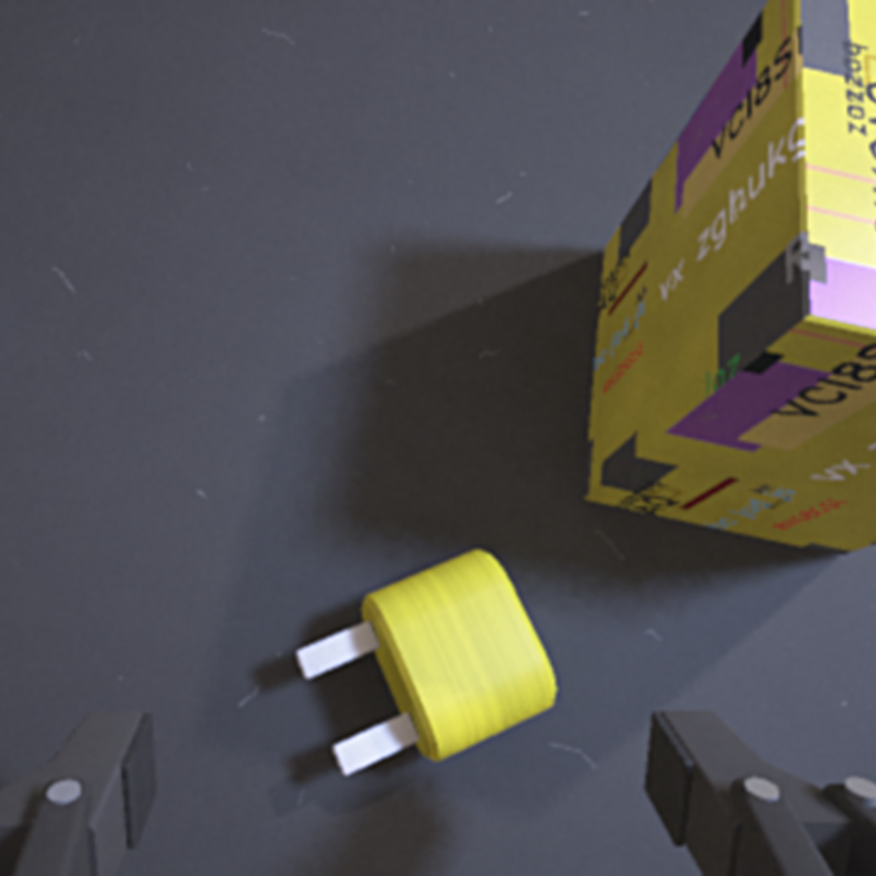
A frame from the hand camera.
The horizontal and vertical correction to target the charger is 0.4 inches right and 0.0 inches up.
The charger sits 6.8 inches from the camera.
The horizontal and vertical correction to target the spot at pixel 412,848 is 0.2 inches right and 1.8 inches down.
